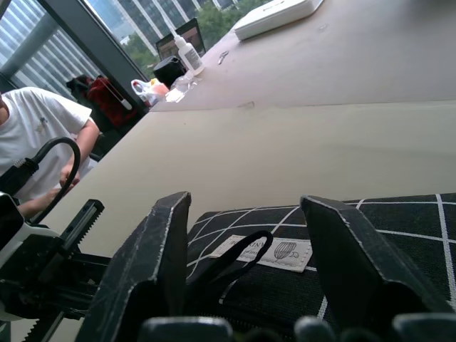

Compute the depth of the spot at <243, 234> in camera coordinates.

approx. 19.3 centimetres

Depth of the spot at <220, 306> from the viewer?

approx. 15.2 centimetres

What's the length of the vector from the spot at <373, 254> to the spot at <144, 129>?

approx. 57.4 centimetres

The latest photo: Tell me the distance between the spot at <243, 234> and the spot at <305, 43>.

approx. 33.7 centimetres

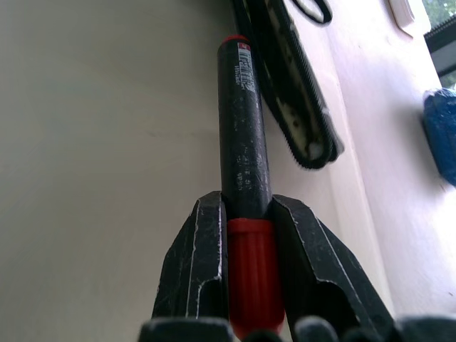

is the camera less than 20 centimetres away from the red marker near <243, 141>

yes

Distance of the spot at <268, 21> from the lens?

approx. 16.3 centimetres

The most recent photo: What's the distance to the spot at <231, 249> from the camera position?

approx. 7.9 centimetres

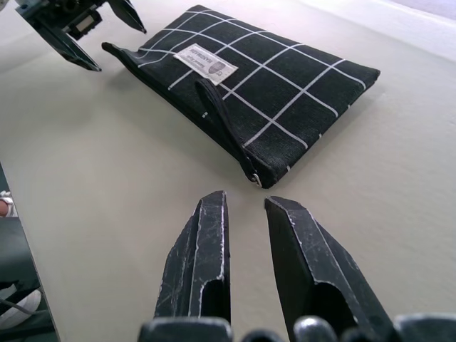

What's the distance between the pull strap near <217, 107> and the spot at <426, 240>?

approx. 14.6 centimetres

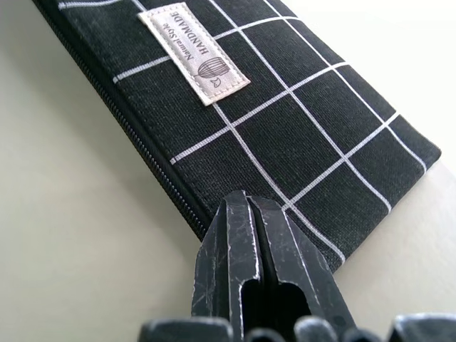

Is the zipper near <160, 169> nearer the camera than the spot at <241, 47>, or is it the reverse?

the zipper near <160, 169>

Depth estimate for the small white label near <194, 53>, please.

approx. 12.2 centimetres

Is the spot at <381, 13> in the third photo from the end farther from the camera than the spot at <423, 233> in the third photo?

yes

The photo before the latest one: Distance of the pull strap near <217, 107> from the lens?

approx. 18.7 centimetres

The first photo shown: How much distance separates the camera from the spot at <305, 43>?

approx. 41.3 centimetres

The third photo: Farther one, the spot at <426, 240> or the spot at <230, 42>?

the spot at <230, 42>

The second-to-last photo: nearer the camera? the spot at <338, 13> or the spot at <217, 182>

the spot at <217, 182>

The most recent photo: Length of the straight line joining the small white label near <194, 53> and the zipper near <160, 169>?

approx. 5.5 centimetres

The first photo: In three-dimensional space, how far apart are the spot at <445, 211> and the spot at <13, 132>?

approx. 120.7 centimetres

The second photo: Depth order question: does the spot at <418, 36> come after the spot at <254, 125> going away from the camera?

yes

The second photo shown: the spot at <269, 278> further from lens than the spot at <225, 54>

no

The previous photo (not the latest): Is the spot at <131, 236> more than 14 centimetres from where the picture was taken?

yes

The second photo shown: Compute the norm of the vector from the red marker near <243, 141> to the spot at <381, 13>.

approx. 54.5 centimetres

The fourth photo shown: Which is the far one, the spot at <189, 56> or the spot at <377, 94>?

the spot at <377, 94>

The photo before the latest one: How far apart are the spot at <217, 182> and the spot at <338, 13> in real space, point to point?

approx. 22.6 centimetres

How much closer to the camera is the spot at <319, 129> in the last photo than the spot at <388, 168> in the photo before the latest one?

5.7 centimetres

